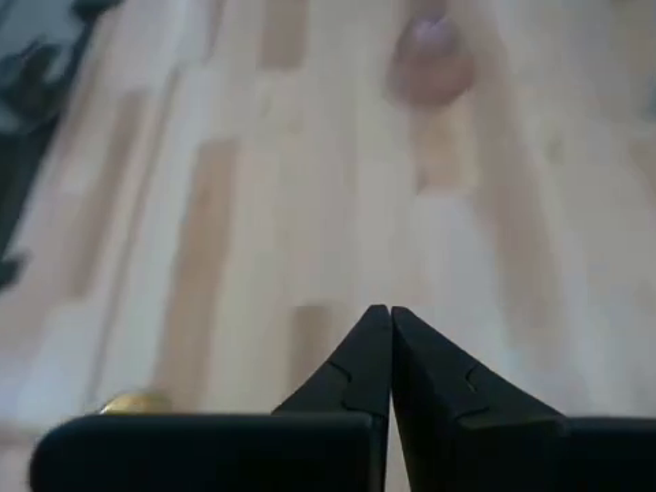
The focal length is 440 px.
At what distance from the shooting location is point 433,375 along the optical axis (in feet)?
0.22

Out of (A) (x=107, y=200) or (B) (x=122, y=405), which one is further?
(A) (x=107, y=200)

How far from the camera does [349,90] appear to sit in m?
0.38

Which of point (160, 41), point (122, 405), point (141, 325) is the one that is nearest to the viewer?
point (122, 405)

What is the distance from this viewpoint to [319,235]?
1.043 feet

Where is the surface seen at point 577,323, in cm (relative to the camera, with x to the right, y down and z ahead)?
(15.0, 4.6, 25.8)

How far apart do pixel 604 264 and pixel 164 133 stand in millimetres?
357

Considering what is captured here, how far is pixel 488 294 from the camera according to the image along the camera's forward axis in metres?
0.28

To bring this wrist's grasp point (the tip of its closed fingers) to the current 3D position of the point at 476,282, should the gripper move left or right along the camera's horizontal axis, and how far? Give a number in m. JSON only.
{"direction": "right", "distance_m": 0.080}

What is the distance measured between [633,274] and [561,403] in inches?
3.78

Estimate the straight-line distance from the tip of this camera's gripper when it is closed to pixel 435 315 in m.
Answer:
0.18

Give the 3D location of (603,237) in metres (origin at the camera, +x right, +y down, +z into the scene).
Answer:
(0.180, -0.006, 0.280)

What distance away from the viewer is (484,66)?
367 millimetres

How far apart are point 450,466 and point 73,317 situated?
0.33 meters

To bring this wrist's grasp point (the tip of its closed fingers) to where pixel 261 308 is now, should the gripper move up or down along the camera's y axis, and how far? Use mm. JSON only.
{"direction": "down", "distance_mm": 22}

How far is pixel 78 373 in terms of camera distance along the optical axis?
30.0 cm

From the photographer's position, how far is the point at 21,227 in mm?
370

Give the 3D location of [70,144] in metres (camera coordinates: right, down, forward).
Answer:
(-0.230, -0.091, 0.407)

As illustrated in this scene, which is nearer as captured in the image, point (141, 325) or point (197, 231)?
point (141, 325)

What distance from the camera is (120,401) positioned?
0.28 m

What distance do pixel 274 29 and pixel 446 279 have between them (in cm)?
30.7

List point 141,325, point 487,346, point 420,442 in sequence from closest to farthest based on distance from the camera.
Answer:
1. point 420,442
2. point 487,346
3. point 141,325

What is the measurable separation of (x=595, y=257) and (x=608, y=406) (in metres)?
0.09

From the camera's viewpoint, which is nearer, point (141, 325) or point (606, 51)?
point (141, 325)

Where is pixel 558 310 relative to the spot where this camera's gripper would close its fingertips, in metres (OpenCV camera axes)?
(0.125, 0.020, 0.155)

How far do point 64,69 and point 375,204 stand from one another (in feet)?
1.16

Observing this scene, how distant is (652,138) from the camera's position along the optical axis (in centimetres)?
30.6
